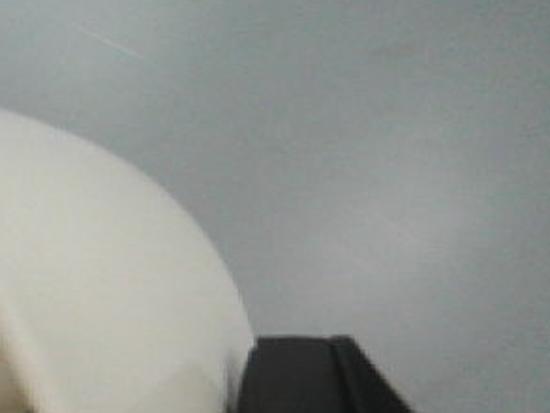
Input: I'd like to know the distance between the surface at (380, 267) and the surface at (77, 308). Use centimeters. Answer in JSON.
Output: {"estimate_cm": 130.8}
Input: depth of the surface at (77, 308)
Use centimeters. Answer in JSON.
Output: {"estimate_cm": 11.1}
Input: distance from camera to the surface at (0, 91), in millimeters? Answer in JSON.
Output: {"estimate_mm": 1633}
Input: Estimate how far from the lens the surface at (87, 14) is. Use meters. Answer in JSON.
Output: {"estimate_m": 1.793}
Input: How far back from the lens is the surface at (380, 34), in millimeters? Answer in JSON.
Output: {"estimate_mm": 1768}
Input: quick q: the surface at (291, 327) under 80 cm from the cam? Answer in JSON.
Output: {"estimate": false}
